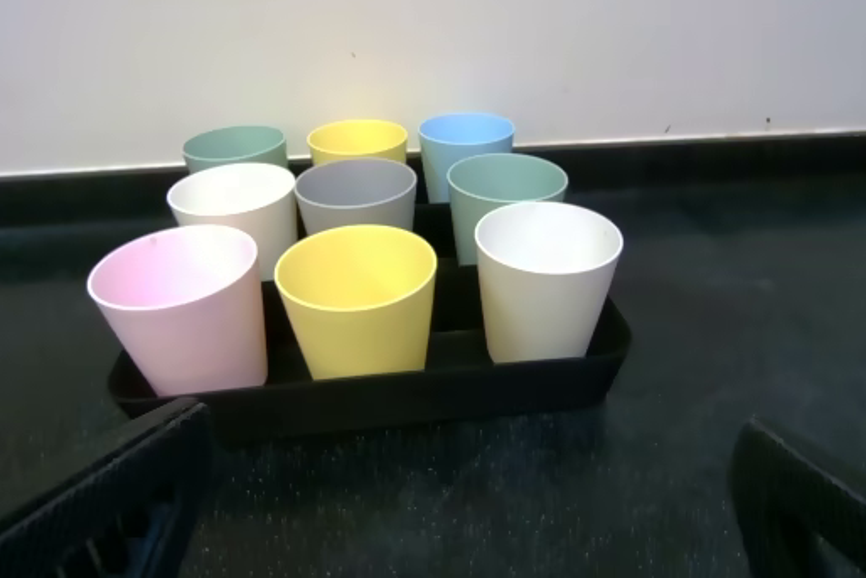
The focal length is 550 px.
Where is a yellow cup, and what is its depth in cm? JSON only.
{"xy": [356, 273], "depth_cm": 30.1}
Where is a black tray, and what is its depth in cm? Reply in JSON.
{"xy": [464, 386], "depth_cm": 26.9}
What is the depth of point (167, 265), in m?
0.285
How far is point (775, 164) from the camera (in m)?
0.521
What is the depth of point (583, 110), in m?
0.480
